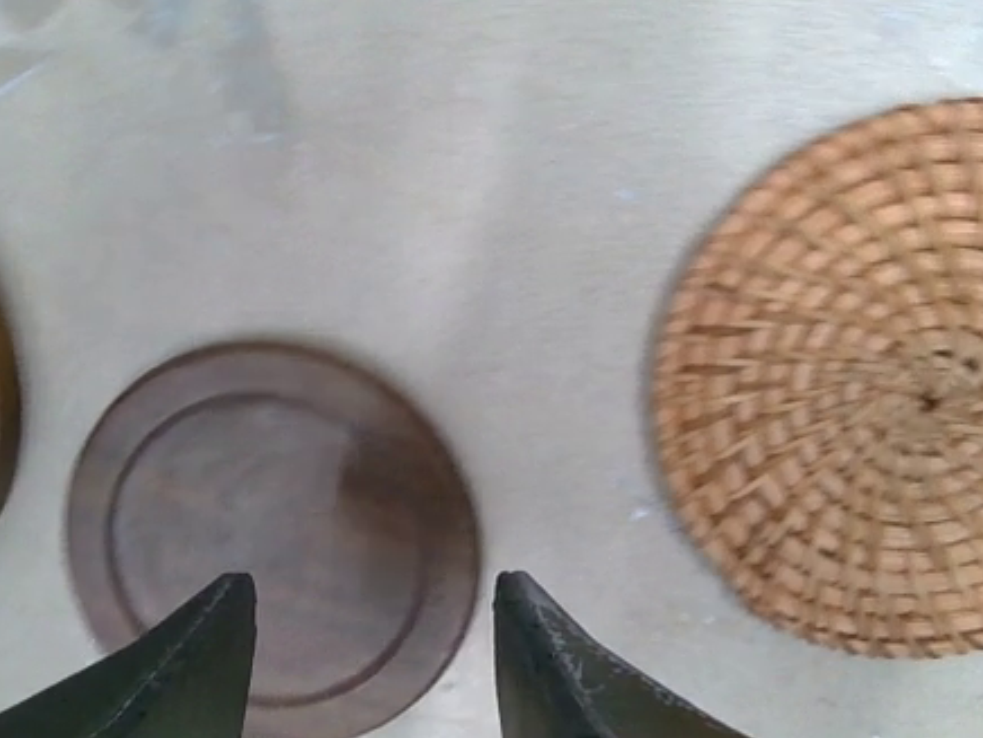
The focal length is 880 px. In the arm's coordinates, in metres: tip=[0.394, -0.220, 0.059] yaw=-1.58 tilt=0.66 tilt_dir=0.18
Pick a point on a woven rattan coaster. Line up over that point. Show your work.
Woven rattan coaster: at (893, 396)
Where the gripper would land: (402, 538)
Offset right in the picture ≈ 0.095 m
Offset up in the picture ≈ 0.031 m
Picture right, in the arm's axes = (cos(yaw), sin(yaw)) = (cos(-1.58), sin(-1.58)) = (-0.009, -1.000)
Picture up, in the arm's axes = (-sin(yaw), cos(yaw)) = (1.000, -0.009)
Move = offset right * picture right + offset up * picture up = 0.095 * (-0.009, -1.000) + 0.031 * (1.000, -0.009) = (0.030, -0.095) m
Target = tip + move = (0.394, -0.220) + (0.030, -0.095) = (0.424, -0.315) m
Length of the move = sqrt(0.030^2 + (-0.095)^2) = 0.100 m
Lined up already (within 0.02 m)? 0.100 >= 0.02, so no
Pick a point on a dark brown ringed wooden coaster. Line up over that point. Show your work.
Dark brown ringed wooden coaster: at (267, 461)
Where the gripper would land: (402, 538)
Offset right in the picture ≈ -0.029 m
Offset up in the picture ≈ 0.015 m
Picture right, in the arm's axes = (cos(yaw), sin(yaw)) = (cos(-1.58), sin(-1.58)) = (-0.009, -1.000)
Picture up, in the arm's axes = (-sin(yaw), cos(yaw)) = (1.000, -0.009)
Move = offset right * picture right + offset up * picture up = -0.029 * (-0.009, -1.000) + 0.015 * (1.000, -0.009) = (0.015, 0.029) m
Target = tip + move = (0.394, -0.220) + (0.015, 0.029) = (0.409, -0.191) m
Length of the move = sqrt(0.015^2 + 0.029^2) = 0.033 m
Lined up already (within 0.02 m)? 0.033 >= 0.02, so no
